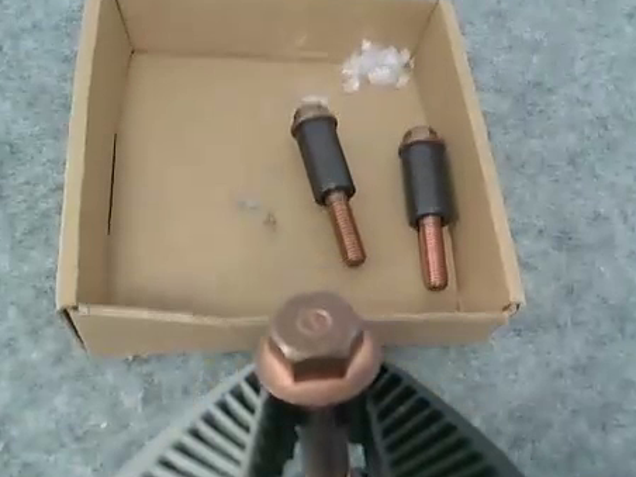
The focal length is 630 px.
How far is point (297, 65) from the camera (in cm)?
30.2
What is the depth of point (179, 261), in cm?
25.0
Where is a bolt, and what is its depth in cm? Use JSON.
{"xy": [318, 338], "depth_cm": 10.5}
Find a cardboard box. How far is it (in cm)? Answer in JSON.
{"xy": [82, 180], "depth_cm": 21.2}
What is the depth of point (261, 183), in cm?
27.1
